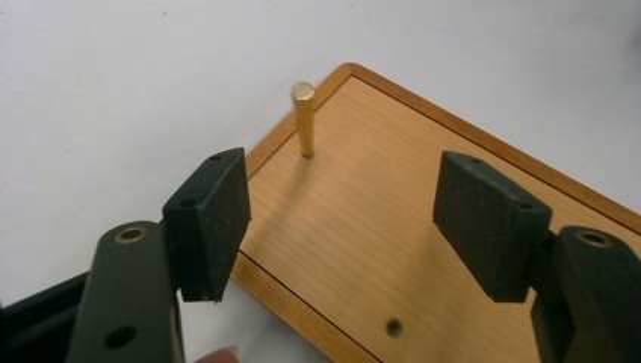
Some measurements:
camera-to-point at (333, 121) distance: 0.155 m.
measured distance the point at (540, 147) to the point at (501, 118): 0.026 m.
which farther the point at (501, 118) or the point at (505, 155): The point at (501, 118).
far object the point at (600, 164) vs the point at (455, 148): The point at (600, 164).
